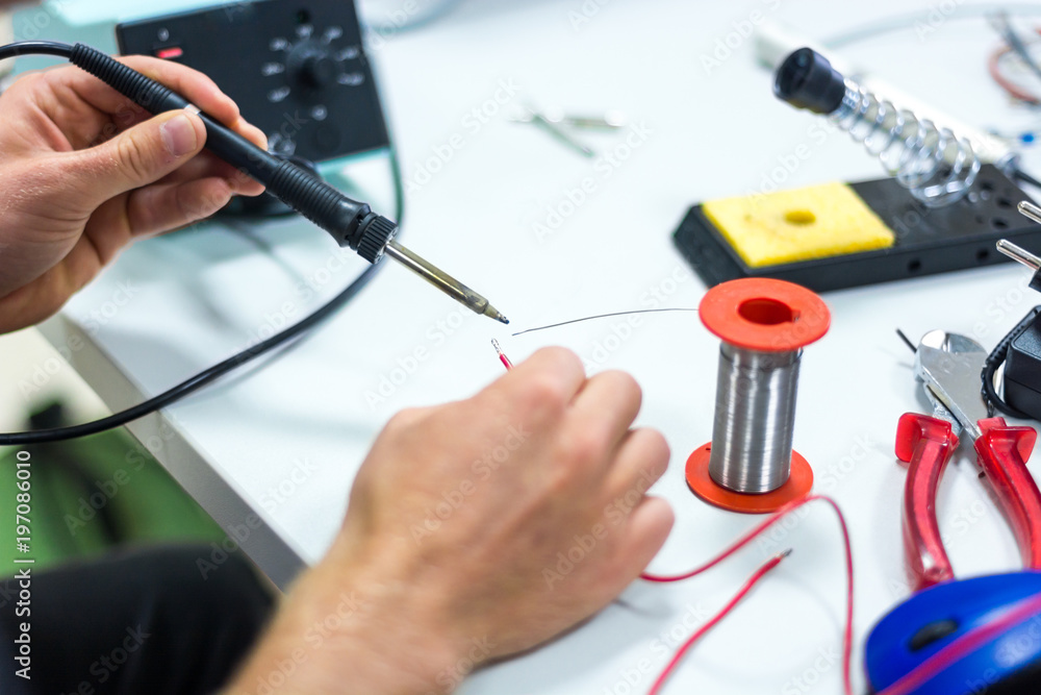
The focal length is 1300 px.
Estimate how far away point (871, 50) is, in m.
0.71
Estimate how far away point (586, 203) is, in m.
0.58
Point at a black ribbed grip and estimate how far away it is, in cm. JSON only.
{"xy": [242, 153], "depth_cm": 49.0}
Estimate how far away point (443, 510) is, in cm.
37.8
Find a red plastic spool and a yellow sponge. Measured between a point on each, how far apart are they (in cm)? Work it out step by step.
Red plastic spool: at (759, 332), depth ≈ 38.3 cm
Yellow sponge: at (800, 224), depth ≈ 52.9 cm
Gap across the image ≈ 6.3 cm
Depth gap = 52.9 − 38.3 = 14.6 cm
Straight-line distance = √(gap across the image² + depth gap²) = √(6.3² + 14.6²) = 15.9 cm
